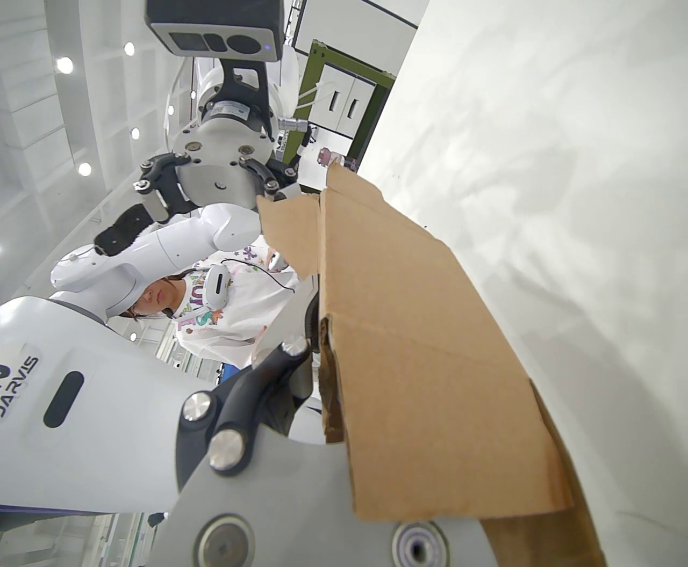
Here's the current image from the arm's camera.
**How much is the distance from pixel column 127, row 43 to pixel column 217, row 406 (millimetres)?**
Just about 6321 mm.

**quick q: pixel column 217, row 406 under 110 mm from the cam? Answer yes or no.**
yes

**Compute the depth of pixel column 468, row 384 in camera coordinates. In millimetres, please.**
About 72 mm from the camera.

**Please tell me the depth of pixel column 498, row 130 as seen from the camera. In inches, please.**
9.2 in, roughly.

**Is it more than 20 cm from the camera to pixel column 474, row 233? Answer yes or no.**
yes

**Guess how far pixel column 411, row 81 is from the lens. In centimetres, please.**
42.2 cm or so.

